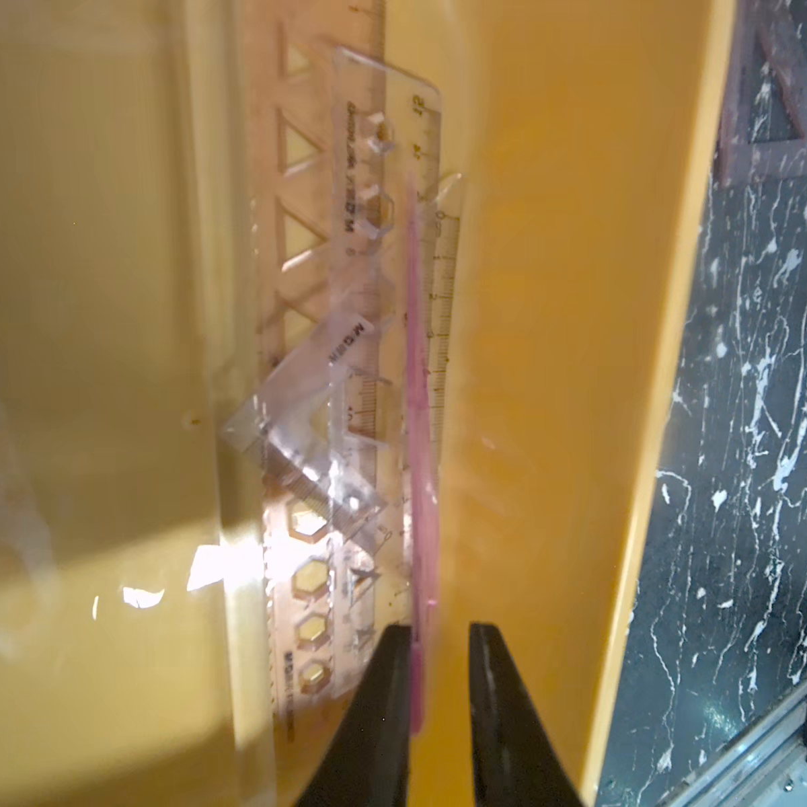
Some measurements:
Forward distance along the tool axis, fingertips to the pink ruler at column 419, row 418? I need it in mm. Digits only.
51
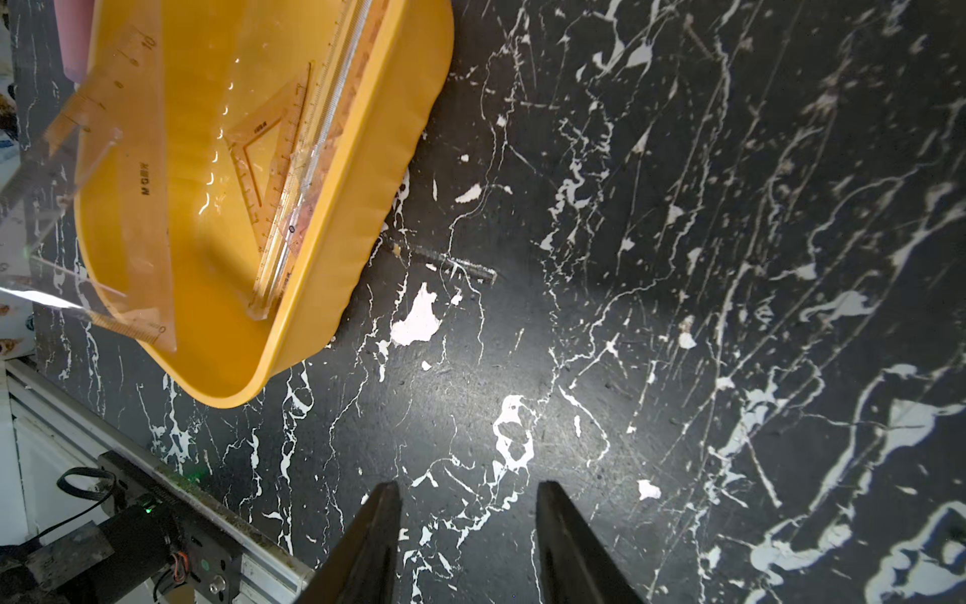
Forward distance along the tool axis, fingertips to the larger set square at column 142, row 183? I need it in mm. Digits only.
152
